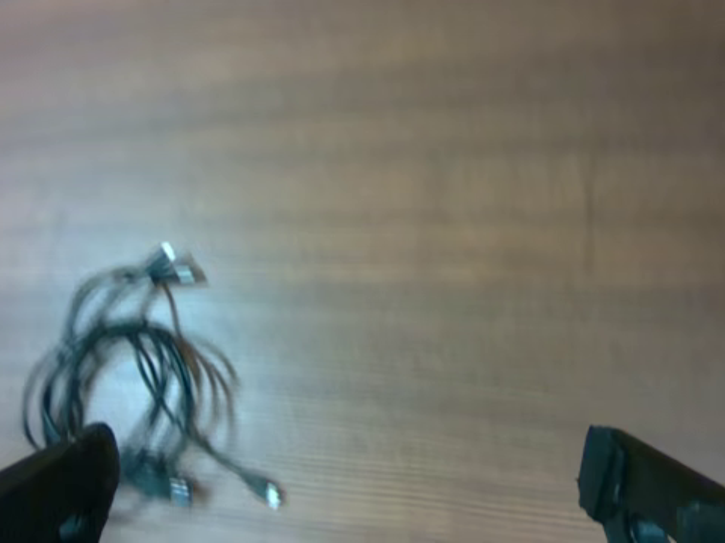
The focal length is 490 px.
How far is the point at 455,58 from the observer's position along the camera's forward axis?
40.6cm

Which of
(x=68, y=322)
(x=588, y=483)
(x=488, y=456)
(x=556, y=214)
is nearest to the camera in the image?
(x=588, y=483)

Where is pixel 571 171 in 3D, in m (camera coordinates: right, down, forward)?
(0.148, -0.071, 0.346)

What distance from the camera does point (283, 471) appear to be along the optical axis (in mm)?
314

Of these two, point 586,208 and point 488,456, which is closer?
point 488,456

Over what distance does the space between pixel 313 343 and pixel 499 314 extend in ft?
0.417

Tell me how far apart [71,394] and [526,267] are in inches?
13.66

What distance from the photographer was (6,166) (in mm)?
480

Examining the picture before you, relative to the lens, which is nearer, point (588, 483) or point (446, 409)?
point (588, 483)

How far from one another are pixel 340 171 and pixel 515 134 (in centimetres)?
13.6

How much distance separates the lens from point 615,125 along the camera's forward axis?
351 mm

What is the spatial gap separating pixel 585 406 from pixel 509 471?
0.059 metres

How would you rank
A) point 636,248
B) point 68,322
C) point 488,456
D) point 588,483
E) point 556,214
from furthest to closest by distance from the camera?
point 68,322 → point 556,214 → point 636,248 → point 488,456 → point 588,483

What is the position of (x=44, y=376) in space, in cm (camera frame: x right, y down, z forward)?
(-25.0, 8.3, 38.0)

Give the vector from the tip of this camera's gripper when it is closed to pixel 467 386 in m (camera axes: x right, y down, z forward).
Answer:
(0.067, 0.038, 0.214)

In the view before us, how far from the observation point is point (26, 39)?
55.1 centimetres

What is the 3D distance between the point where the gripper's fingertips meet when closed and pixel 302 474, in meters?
0.239

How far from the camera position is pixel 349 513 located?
29.7 cm

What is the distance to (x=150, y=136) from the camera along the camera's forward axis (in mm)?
450

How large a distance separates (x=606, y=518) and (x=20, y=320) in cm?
45.8

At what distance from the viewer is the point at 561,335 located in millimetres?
307

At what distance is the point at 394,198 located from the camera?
36.9 cm

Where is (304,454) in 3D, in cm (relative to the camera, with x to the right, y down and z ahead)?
(-3.7, 11.8, 31.5)

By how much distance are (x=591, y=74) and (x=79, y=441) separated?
406 millimetres

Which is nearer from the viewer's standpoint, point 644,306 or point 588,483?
point 588,483

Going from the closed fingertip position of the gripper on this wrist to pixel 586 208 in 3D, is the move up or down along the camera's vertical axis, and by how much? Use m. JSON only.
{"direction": "up", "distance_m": 0.077}

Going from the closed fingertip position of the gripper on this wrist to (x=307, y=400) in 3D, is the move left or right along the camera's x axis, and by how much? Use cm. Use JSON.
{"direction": "left", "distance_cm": 3.6}
